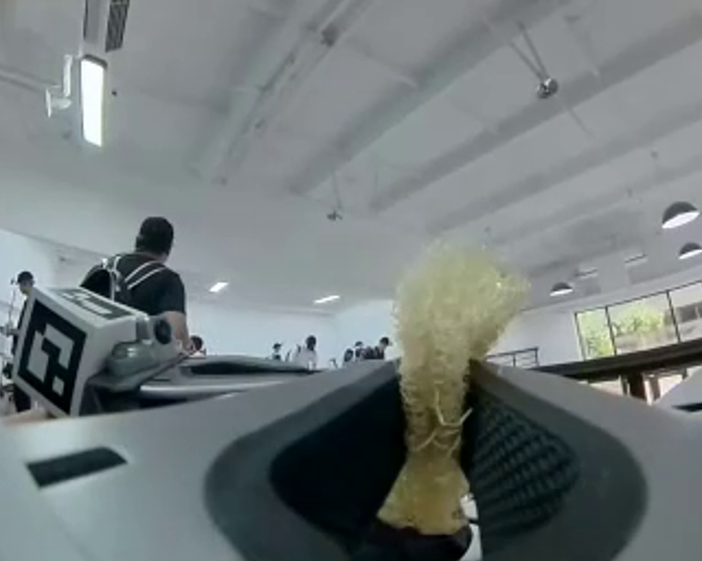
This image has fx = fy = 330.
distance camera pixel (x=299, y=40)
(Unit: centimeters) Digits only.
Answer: 229.2
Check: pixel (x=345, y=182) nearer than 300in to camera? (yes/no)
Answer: yes
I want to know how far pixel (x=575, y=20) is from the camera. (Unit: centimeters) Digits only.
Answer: 198.8
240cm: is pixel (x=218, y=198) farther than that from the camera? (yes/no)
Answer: yes
